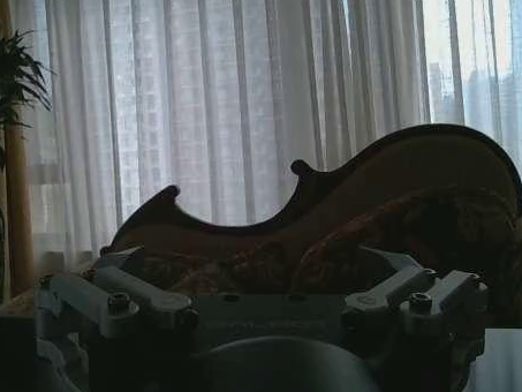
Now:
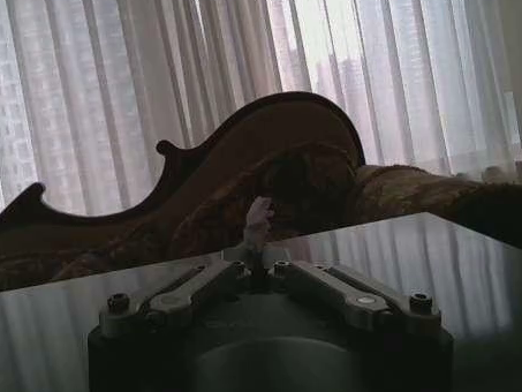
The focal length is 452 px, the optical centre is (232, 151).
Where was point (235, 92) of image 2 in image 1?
[377, 116]
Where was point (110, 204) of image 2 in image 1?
[237, 216]
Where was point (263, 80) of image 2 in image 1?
[409, 104]
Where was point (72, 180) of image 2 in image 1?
[203, 187]
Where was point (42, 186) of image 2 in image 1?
[176, 189]
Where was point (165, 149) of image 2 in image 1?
[300, 169]
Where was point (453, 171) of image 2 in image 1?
out of view
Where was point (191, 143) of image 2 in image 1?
[325, 165]
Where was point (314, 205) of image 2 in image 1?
[460, 256]
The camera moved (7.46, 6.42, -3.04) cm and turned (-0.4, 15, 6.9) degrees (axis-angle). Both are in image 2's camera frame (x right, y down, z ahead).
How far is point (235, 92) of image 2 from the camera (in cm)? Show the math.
In image 1: (377, 116)
Lens distortion: small
Corrected for the turn = (377, 116) rotated by (0.4, -15, -6.9) degrees = (249, 105)
Parallax in x = 249 - 235 = 14 px
Pixels from centre = 249 - 232 = 17 px
Depth = (focal length * move right - pixels from centre * move ahead) / parallax = (452 * 7.46 - 17 * (-3.04)) / 14 = (3371.92 - (-51.68)) / 14 = 3423.6 / 14 = 244.5 cm
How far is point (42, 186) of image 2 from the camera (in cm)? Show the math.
In image 1: (176, 189)
Lens distortion: small
Corrected for the turn = (176, 189) rotated by (0.4, -15, -6.9) degrees = (55, 203)
Parallax in y = 203 - 186 = 17 px
Pixels from centre = 203 - 151 = 52 px
Depth = (focal length * move down - pixels from centre * move ahead) / parallax = (452 * 6.42 - 52 * (-3.04)) / 17 = (2901.84 - (-158.08)) / 17 = 3059.92 / 17 = 180.0 cm
